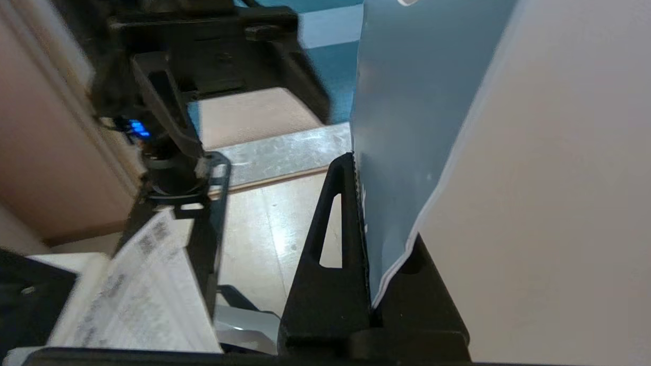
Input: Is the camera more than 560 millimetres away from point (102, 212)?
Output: Yes.
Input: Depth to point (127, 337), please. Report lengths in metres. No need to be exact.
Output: 0.26
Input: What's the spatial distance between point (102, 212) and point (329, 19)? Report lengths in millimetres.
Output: 1794
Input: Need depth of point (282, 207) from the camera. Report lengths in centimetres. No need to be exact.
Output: 121
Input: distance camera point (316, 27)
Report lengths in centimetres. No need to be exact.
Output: 218
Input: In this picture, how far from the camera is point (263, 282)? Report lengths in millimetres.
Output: 1035
